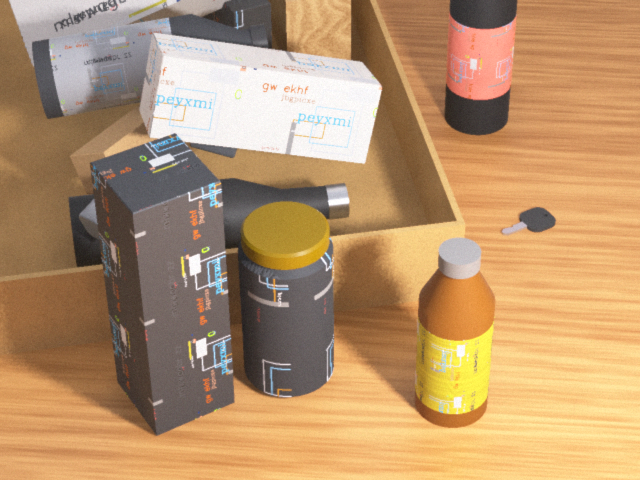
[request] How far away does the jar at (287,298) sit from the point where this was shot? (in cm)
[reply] The z-distance from the camera to the jar at (287,298) is 115 cm.
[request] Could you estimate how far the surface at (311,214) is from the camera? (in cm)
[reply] From the lens, the surface at (311,214) is about 117 cm away.
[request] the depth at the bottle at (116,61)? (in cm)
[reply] The bottle at (116,61) lies at roughly 138 cm from the camera.
